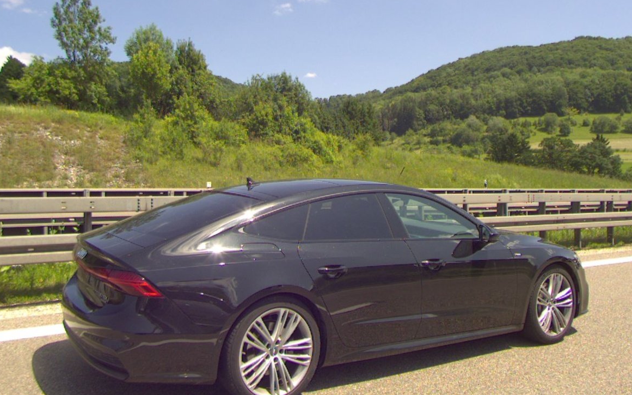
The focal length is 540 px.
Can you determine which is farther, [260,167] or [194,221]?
[260,167]

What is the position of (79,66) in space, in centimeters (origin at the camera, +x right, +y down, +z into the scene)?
(-2271, -1205, 4913)

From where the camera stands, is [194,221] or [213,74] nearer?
[194,221]

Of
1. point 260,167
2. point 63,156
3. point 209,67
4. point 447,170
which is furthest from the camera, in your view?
point 209,67

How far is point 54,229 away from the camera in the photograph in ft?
23.9

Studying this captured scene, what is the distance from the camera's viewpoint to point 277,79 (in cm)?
6735

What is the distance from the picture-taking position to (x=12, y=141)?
28.8 m

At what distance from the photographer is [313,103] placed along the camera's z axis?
222 ft

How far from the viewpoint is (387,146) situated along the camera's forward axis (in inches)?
1718

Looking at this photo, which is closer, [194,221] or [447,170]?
[194,221]

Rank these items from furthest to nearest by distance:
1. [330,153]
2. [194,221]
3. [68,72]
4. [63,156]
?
[68,72] → [330,153] → [63,156] → [194,221]

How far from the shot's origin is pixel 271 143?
122 feet

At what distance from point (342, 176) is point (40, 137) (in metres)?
19.4

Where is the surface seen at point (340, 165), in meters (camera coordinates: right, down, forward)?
(1.66, -2.22, 39.04)

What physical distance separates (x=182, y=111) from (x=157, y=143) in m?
3.20

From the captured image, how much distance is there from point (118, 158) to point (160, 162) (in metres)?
2.38

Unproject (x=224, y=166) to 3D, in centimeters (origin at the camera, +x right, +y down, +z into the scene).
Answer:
(-585, -190, 3347)

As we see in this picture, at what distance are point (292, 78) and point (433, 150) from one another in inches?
1063

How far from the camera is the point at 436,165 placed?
4446cm

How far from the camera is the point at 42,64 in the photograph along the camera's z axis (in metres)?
48.7

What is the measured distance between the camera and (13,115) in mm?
31947

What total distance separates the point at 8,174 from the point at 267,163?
15951 millimetres

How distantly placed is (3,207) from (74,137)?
93.8 feet
